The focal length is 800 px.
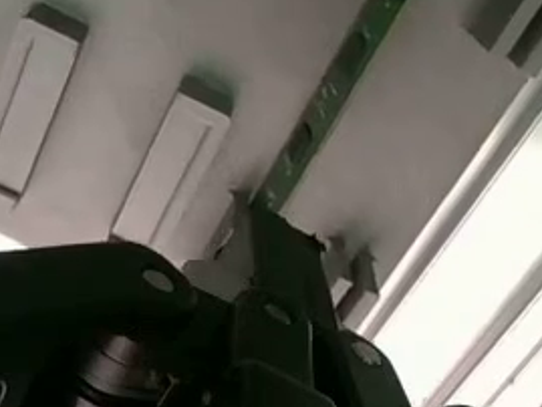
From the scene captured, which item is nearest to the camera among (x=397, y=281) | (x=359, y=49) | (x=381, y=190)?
(x=359, y=49)

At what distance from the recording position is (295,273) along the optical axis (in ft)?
0.49

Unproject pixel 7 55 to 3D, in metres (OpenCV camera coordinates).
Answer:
(-0.075, -0.041, 0.227)

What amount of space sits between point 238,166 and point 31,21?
2.92 inches

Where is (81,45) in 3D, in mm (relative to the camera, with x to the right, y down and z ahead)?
(-54, -45, 231)

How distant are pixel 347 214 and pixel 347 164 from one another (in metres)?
0.02

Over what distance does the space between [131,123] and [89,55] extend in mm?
23

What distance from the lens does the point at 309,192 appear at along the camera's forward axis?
0.842 feet

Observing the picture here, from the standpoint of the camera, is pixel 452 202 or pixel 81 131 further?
pixel 452 202

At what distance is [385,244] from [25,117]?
0.395ft

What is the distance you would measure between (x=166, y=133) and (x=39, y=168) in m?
0.04

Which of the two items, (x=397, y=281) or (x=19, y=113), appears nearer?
(x=19, y=113)

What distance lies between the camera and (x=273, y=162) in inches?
9.92

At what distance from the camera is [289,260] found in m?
0.15

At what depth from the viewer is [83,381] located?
108 mm

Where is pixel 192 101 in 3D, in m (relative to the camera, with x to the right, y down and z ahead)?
(-0.023, -0.029, 0.232)

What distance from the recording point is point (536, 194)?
0.873 feet

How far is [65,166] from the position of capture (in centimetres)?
25.1

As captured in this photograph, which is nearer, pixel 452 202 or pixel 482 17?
pixel 482 17

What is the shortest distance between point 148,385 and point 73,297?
1.9 centimetres

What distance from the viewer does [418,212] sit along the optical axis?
0.26m

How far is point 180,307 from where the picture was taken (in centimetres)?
11.3

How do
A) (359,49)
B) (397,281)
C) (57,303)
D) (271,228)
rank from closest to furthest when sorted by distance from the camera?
(57,303) < (271,228) < (359,49) < (397,281)
